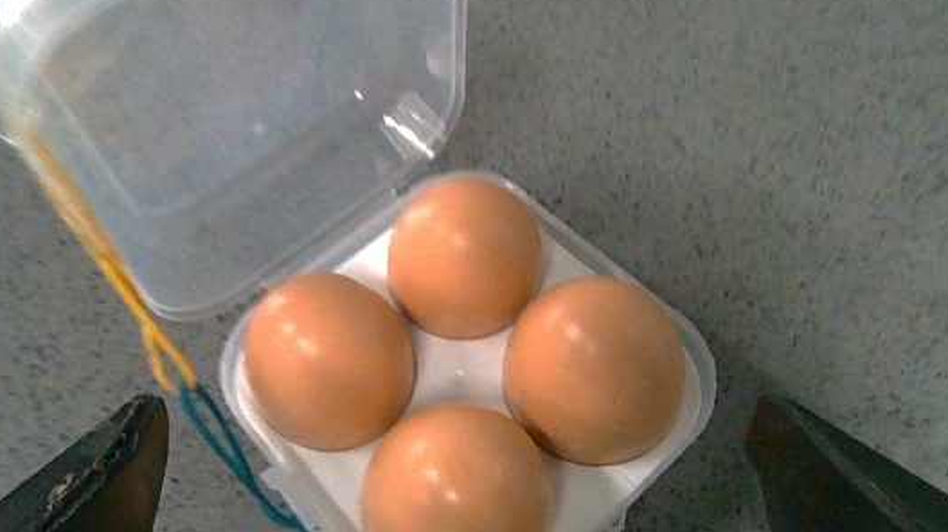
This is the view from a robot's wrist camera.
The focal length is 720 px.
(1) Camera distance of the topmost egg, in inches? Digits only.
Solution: 6.9
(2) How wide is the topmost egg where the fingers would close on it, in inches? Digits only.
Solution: 1.5
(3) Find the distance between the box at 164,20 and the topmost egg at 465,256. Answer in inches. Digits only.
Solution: 3.4
